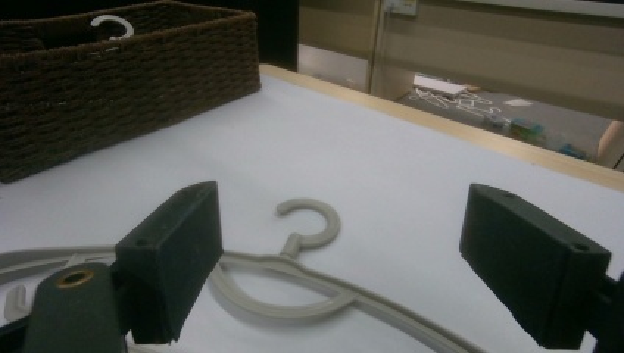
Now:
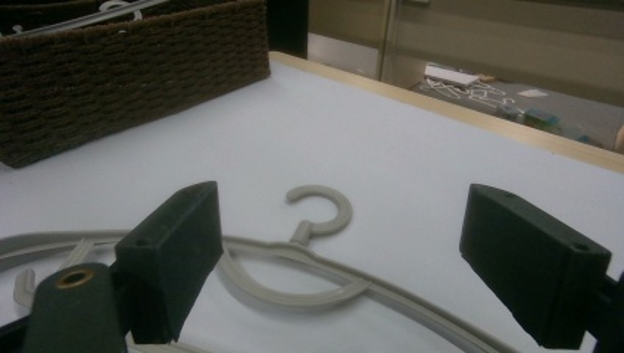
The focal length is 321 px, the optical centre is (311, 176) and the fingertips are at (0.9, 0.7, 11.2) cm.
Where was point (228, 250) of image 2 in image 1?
[219, 264]
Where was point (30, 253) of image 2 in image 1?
[22, 269]
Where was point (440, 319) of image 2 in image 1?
[426, 329]
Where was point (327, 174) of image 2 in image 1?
[316, 187]
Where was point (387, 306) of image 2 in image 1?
[374, 317]
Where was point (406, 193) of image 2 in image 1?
[395, 205]
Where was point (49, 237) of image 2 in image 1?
[40, 253]
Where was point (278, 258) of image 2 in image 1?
[269, 270]
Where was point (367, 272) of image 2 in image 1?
[355, 284]
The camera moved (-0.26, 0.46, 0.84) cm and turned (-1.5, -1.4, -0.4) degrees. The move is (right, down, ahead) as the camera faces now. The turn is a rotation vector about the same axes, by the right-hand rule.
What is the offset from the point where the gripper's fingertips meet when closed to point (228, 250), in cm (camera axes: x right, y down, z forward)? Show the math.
In image 1: (219, 264)
Lens distortion: small
Without the rotation = (219, 264) rotated by (1.5, 1.4, 0.4) degrees = (227, 254)
Disparity in y = 254 - 250 = 4 px, too small to triangulate
Depth: about 25.3 cm
Right of the camera = (x - centre x) * depth / focal length = (228 - 311) * 25.3 / 321 = -6.5 cm
Down from the camera = (y - centre y) * depth / focal length = (250 - 176) * 25.3 / 321 = 5.8 cm
From the fingertips = (right, down, depth) - fingertips = (-6.5, 5.8, 25.3) - (0.9, 0.7, 11.2) = (-7.4, 5.1, 14.1) cm
Would closing now pinch that exact spot? no
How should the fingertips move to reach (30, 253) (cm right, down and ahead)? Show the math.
In image 1: (22, 269)
Lens distortion: small
Without the rotation = (22, 269) rotated by (1.5, 1.4, 0.4) degrees = (37, 256)
Disparity in x = 37 - 30 = 7 px, too small to triangulate
Depth: about 24.1 cm
Right of the camera: about -21.3 cm
Down from the camera: about 5.9 cm
From the fingertips = (right, down, depth) - fingertips = (-21.3, 5.9, 24.1) - (0.9, 0.7, 11.2) = (-22.2, 5.2, 12.9) cm
Would closing now pinch that exact spot? no
